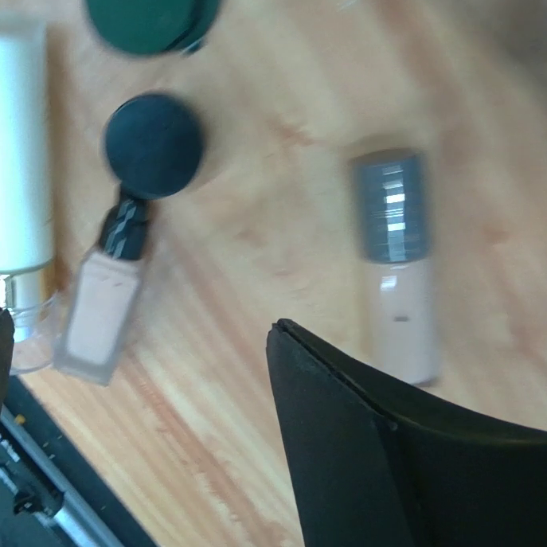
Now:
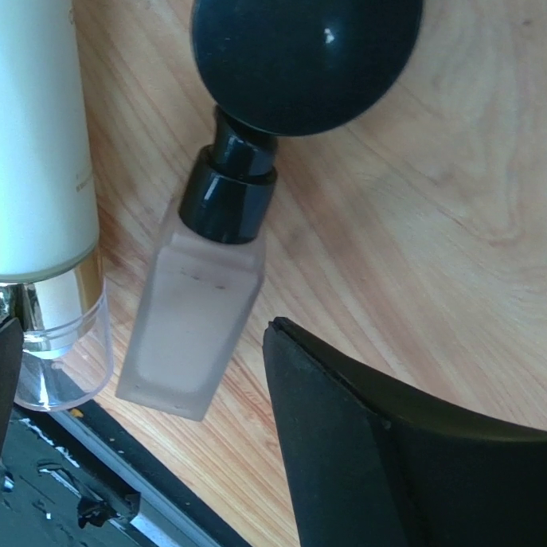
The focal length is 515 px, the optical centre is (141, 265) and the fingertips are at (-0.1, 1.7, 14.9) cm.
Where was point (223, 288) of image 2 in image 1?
[119, 285]
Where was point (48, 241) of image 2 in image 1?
[27, 250]
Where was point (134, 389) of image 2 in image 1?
[65, 364]
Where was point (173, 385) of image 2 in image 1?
[89, 359]
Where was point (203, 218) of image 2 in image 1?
[110, 244]
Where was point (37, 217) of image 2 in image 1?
[22, 235]
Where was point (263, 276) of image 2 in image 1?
[142, 281]
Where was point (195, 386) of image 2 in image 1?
[102, 360]
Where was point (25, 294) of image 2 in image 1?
[9, 283]
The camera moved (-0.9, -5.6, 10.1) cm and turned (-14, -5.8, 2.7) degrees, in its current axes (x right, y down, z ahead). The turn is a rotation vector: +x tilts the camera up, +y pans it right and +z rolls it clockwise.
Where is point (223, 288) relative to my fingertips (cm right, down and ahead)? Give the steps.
Same point in image 1: (119, 285)
Lens distortion: small
Without the rotation = (119, 285) rotated by (14, 5.8, -2.7) degrees = (169, 157)
Disparity in y = 157 - 288 = -131 px
Pixels from centre = 157 - 265 = -108 px
Depth = (focal length · move down - pixels from centre · move ahead) / disparity = (515 · (-5.6) - (-108) · 10.1) / (-131) = (-2884 - (-1090.8)) / (-131) = -1793.2 / (-131) = 13.7 cm
Right of the camera = (x - centre x) · depth / focal length = (223 - 141) · 13.7 / 515 = 2.2 cm
Down from the camera = (y - centre y) · depth / focal length = (288 - 265) · 13.7 / 515 = 0.6 cm
Offset = (right, down, depth) - fingertips = (2.2, 0.6, 13.7) - (-0.1, 1.7, 14.9) = (2.3, -1.1, -1.2) cm
If I closed now, would that point be between the fingertips? maybe
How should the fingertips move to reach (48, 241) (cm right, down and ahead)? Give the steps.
Same point in image 1: (27, 250)
Lens distortion: small
Without the rotation = (27, 250) rotated by (14, 5.8, -2.7) degrees = (74, 126)
Disparity in y = 126 - 241 = -115 px
Pixels from centre = 126 - 265 = -139 px
Depth = (focal length · move down - pixels from centre · move ahead) / disparity = (515 · (-5.6) - (-139) · 10.1) / (-115) = (-2884 - (-1403.9)) / (-115) = -1480.1 / (-115) = 12.9 cm
Right of the camera = (x - centre x) · depth / focal length = (48 - 141) · 12.9 / 515 = -2.3 cm
Down from the camera = (y - centre y) · depth / focal length = (241 - 265) · 12.9 / 515 = -0.6 cm
Offset = (right, down, depth) - fingertips = (-2.3, -0.6, 12.9) - (-0.1, 1.7, 14.9) = (-2.2, -2.3, -2.0) cm
If I closed now, would that point be between the fingertips? no
